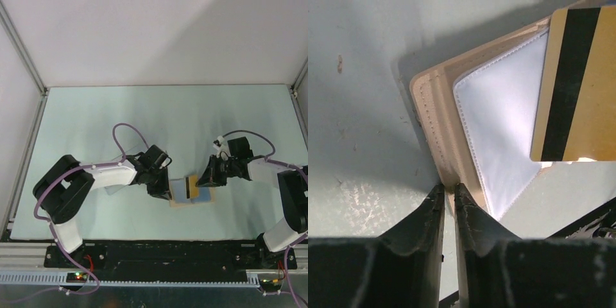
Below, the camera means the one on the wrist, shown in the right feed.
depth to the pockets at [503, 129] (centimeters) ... 13.9
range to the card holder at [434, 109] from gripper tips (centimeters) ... 5.2
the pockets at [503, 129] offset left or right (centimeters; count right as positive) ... 2.9
